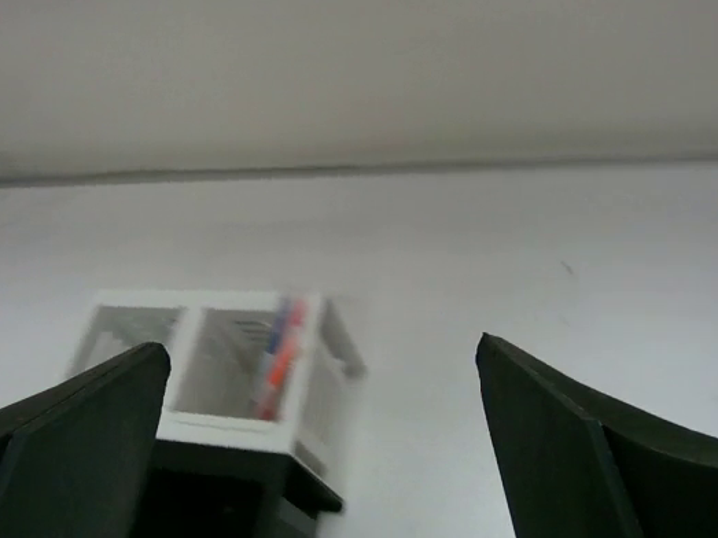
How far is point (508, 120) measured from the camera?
0.534 metres

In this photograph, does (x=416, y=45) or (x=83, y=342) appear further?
(x=416, y=45)

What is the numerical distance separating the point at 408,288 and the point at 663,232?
0.735 ft

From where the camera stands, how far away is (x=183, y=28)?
1.678ft

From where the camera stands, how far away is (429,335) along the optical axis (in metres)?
0.465

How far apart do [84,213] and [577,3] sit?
0.585 m

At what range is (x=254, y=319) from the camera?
1.206ft

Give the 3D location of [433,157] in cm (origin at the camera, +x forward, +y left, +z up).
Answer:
(59.2, -8.0, 12.1)

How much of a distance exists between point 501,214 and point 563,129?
10.4cm

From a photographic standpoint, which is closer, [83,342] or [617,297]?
[83,342]

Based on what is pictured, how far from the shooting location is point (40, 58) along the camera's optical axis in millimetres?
574

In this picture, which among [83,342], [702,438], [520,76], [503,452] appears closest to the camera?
[702,438]

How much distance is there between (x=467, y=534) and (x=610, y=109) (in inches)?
15.24

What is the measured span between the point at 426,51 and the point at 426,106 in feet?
0.201

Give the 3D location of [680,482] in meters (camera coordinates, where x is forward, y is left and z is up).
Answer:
(0.061, -0.036, -0.024)

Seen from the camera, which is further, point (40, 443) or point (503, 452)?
point (503, 452)

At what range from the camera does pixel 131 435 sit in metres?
0.121

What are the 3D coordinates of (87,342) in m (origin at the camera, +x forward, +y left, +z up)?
(0.383, 0.197, -0.053)

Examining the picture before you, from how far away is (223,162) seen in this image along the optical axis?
662 mm

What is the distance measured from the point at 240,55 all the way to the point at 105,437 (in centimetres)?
48.6

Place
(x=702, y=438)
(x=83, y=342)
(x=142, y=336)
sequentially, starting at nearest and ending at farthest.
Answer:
(x=702, y=438)
(x=83, y=342)
(x=142, y=336)

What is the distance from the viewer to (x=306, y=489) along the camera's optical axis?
0.340 meters

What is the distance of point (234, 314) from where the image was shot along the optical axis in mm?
369
